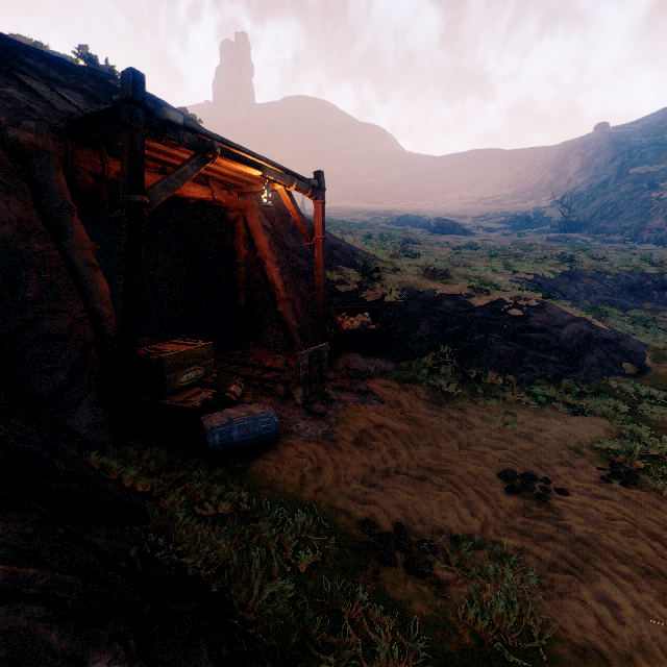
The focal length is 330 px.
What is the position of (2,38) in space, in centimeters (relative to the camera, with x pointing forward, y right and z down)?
(767, -761, -679)

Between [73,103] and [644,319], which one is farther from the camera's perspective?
[644,319]

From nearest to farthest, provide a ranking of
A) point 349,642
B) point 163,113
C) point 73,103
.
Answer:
point 349,642
point 163,113
point 73,103

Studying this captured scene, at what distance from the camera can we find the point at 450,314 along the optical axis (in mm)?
9828

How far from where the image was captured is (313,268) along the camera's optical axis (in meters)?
11.7

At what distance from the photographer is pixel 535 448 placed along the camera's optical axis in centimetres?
560

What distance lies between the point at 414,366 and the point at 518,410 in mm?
2535

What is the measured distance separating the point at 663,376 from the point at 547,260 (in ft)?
51.8

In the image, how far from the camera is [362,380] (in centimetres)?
800

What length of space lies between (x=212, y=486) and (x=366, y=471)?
206cm

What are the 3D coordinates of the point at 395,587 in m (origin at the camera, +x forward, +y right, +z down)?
(3.02, 0.56, 2.30)

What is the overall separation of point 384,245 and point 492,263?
11350 mm

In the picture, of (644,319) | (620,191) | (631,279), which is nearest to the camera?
(644,319)

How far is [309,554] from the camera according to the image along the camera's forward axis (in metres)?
3.26

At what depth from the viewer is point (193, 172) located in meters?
5.36

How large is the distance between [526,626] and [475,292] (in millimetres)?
9322

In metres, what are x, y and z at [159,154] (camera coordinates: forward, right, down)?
(6.63, -3.45, -3.55)

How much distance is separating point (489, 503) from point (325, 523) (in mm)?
2132

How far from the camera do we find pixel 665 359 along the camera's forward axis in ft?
34.2

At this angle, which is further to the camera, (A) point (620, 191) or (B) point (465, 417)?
(A) point (620, 191)

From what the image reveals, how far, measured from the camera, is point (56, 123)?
5.64 meters

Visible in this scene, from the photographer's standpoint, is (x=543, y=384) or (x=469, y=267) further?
(x=469, y=267)

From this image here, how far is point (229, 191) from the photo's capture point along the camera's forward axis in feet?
29.0
